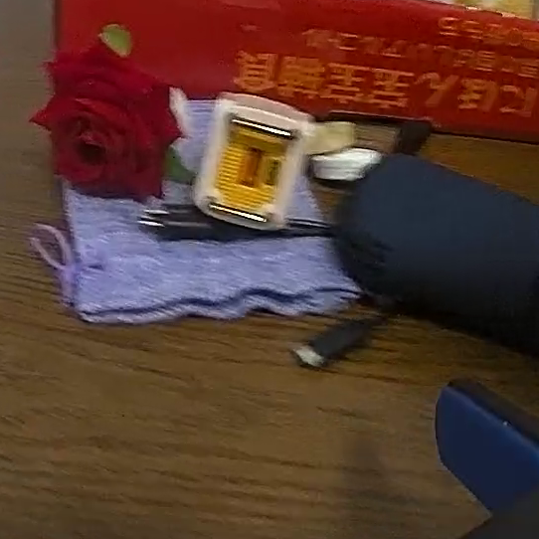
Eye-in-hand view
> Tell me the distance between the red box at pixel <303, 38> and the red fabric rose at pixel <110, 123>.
Just about 11.8 centimetres.
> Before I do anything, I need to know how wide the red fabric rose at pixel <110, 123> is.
About 4.9 centimetres across.
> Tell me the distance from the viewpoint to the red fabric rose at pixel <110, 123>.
Close to 25.1 centimetres.
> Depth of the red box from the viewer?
About 32.7 centimetres from the camera.
